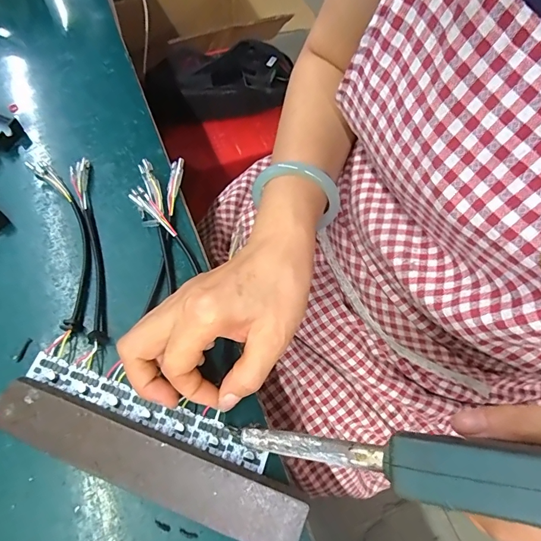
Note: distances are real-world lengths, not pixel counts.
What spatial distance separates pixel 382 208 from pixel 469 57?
12.6 cm

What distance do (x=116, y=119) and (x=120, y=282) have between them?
17.7 centimetres

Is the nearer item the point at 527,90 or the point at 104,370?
the point at 527,90

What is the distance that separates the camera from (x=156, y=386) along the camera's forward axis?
23.0 cm

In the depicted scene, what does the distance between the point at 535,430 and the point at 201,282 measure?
0.190m

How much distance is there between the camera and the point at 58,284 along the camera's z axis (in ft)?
0.943

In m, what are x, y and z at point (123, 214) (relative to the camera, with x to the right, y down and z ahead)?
(-0.127, -0.047, 0.322)

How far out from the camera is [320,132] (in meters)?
0.312

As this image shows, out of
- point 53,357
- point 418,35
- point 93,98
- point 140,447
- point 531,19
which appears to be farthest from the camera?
point 93,98

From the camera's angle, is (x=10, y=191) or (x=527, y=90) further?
(x=10, y=191)

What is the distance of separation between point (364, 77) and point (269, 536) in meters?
0.271

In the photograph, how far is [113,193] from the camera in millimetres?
329

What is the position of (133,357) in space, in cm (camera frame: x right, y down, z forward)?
(-8.3, 5.2, 22.2)

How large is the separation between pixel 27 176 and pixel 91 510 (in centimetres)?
27.9

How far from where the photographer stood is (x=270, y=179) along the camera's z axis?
0.966 feet

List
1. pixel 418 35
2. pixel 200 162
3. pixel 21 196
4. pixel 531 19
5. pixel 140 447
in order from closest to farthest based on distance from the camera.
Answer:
pixel 531 19 < pixel 418 35 < pixel 140 447 < pixel 21 196 < pixel 200 162

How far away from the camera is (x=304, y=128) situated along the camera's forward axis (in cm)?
31.5

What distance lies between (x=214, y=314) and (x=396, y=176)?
0.134m

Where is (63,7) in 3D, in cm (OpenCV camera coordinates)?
(-23.8, -30.0, 43.5)

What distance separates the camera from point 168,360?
222mm

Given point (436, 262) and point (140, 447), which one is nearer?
point (140, 447)

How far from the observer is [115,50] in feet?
1.340

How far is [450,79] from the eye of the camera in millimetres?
188
